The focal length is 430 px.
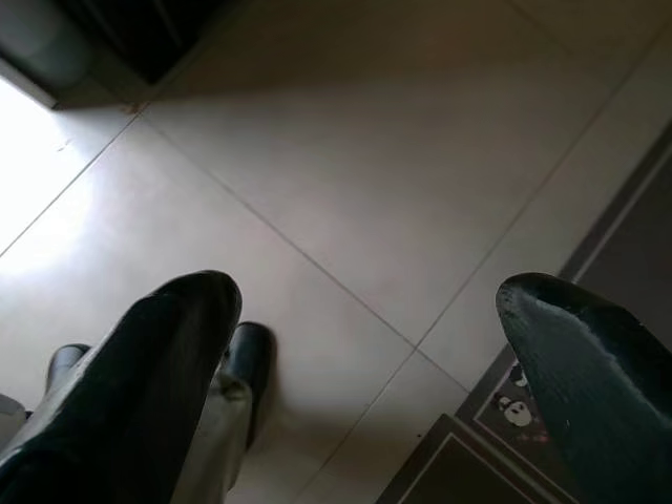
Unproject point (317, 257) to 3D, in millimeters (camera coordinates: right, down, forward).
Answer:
(-28, 18, 680)

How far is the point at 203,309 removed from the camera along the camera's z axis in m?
0.084

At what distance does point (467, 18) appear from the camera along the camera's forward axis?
0.871 metres

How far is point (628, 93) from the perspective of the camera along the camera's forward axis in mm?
849

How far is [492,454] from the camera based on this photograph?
65.1 cm

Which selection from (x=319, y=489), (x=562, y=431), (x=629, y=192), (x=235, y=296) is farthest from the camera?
(x=629, y=192)

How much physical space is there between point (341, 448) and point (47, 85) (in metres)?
0.712

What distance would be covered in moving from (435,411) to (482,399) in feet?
0.248

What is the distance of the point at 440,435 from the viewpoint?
2.133 ft

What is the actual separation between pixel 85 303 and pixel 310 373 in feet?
1.179

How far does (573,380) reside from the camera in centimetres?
7.3

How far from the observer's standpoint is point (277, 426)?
637 mm

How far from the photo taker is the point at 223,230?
677 millimetres

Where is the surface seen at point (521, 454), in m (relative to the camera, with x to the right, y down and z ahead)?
(0.287, 0.320, 0.654)

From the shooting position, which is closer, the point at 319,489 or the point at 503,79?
the point at 319,489

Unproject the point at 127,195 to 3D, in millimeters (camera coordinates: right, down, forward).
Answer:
(-327, -79, 673)

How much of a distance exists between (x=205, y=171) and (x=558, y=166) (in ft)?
2.060

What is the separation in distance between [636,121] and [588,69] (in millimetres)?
139

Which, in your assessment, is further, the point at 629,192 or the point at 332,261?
the point at 629,192

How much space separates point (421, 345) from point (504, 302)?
0.600m

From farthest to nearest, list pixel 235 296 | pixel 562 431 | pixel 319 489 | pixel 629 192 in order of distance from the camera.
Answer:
pixel 629 192 > pixel 319 489 > pixel 235 296 > pixel 562 431

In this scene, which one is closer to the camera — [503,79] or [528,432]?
[528,432]

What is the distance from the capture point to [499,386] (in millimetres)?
661
